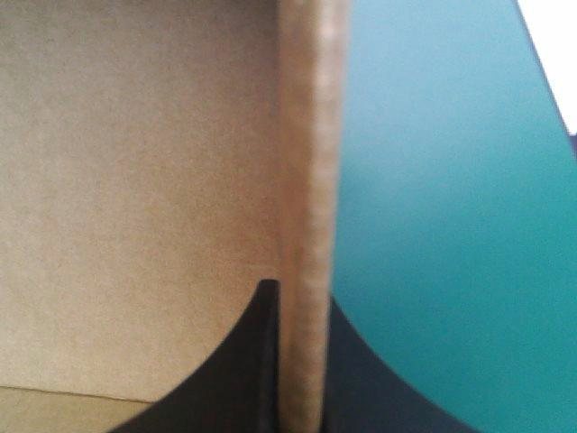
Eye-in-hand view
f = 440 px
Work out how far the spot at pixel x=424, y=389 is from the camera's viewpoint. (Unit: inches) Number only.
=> 8.7
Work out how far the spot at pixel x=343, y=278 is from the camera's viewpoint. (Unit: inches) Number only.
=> 8.3
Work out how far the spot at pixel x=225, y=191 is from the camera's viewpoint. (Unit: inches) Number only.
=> 6.1
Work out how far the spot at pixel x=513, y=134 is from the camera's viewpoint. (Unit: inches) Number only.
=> 7.8
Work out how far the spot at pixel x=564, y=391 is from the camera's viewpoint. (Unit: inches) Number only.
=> 9.0
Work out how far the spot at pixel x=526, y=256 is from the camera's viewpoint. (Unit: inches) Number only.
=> 8.2
